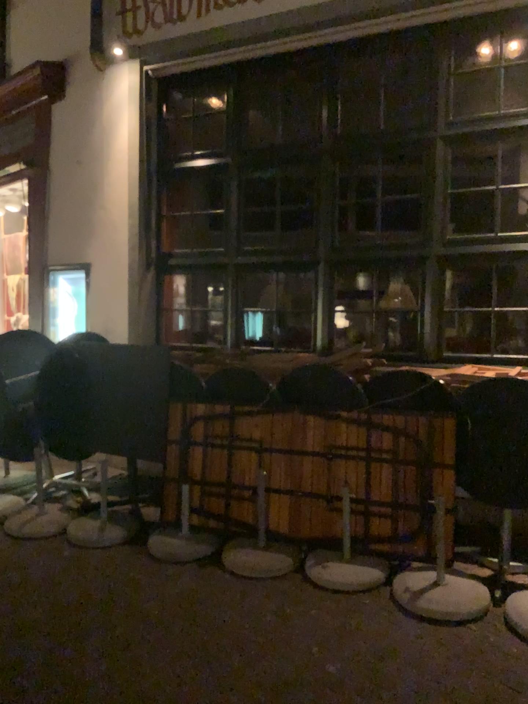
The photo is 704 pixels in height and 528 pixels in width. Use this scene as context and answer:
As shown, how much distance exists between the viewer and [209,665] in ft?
7.93

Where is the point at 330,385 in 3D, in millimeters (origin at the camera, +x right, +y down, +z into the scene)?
(397, 241, 3494)

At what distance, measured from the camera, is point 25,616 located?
2.81 metres

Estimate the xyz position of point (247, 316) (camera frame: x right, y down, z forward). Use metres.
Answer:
(-0.13, -0.23, 4.85)

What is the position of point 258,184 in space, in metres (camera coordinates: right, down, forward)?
(-0.04, -1.28, 4.75)

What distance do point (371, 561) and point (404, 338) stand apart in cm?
197

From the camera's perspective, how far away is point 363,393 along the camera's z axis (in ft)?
11.1

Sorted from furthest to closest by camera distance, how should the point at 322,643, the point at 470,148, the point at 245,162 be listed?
the point at 245,162 → the point at 470,148 → the point at 322,643

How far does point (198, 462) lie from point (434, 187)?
8.14 feet

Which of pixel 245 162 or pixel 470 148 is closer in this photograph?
pixel 470 148

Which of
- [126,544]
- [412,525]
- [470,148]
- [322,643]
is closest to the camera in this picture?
[322,643]

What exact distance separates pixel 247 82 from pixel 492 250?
237 cm

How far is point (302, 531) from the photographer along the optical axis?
134 inches

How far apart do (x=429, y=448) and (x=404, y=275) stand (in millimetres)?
1574

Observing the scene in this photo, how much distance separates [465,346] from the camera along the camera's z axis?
13.5ft

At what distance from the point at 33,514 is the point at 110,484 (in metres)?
0.59

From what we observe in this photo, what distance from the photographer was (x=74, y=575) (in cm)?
320

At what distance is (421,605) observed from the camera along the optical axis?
2777mm

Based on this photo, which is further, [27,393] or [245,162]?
[245,162]

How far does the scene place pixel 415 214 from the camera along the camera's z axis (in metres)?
4.21

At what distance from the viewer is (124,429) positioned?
4125 millimetres

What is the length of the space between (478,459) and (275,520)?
1199 mm

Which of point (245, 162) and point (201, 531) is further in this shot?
point (245, 162)
